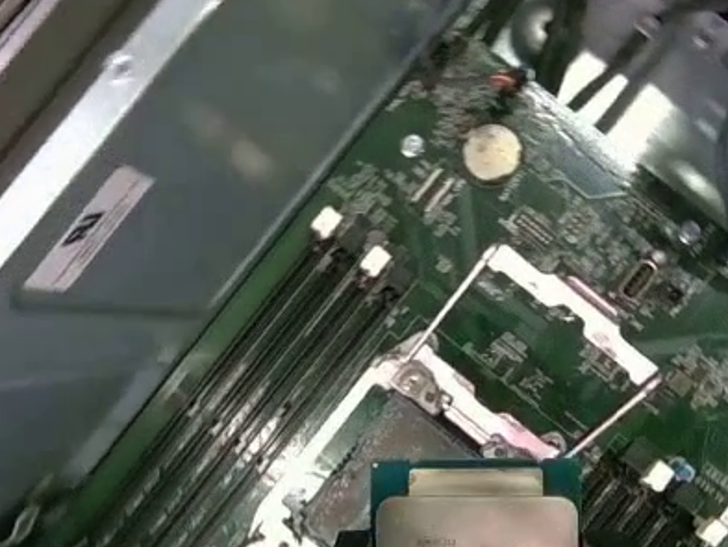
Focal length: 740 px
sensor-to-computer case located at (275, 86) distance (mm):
178
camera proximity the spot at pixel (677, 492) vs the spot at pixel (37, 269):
spot at pixel (37, 269)
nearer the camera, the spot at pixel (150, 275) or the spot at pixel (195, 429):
spot at pixel (150, 275)
